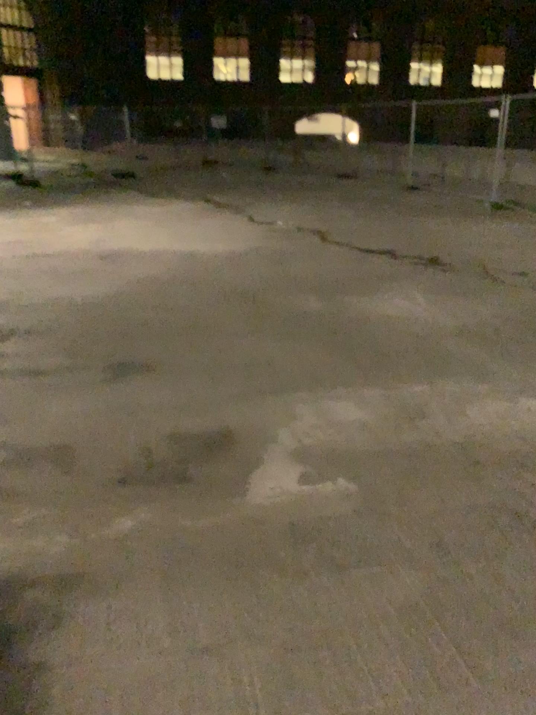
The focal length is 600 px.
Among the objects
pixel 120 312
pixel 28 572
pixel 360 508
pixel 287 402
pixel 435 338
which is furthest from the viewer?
pixel 120 312

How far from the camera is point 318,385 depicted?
341 cm

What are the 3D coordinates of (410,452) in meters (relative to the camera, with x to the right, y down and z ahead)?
(0.65, 0.46, 2.69)

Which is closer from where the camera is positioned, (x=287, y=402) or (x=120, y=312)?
(x=287, y=402)

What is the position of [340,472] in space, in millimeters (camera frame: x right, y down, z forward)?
(313, 519, 2537)

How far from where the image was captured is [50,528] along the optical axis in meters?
2.13

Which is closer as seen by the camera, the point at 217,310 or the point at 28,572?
the point at 28,572

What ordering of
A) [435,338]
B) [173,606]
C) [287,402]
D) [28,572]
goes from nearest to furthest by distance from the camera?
[173,606]
[28,572]
[287,402]
[435,338]

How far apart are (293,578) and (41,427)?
5.07 feet

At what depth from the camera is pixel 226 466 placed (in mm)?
2580

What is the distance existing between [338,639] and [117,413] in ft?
5.66

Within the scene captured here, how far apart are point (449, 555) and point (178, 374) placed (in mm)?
1974

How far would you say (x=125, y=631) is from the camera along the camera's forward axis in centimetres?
170

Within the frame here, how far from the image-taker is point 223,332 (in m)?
4.30

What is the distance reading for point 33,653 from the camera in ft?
5.31

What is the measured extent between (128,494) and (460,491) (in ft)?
4.33

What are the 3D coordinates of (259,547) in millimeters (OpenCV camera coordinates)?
(-25, 681, 2059)

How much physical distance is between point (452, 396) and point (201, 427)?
140 cm

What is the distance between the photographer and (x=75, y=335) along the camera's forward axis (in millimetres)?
4207

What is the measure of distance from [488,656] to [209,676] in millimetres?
754

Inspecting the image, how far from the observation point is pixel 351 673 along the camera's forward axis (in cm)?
157

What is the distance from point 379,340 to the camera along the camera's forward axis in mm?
4168

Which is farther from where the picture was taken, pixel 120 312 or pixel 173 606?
pixel 120 312
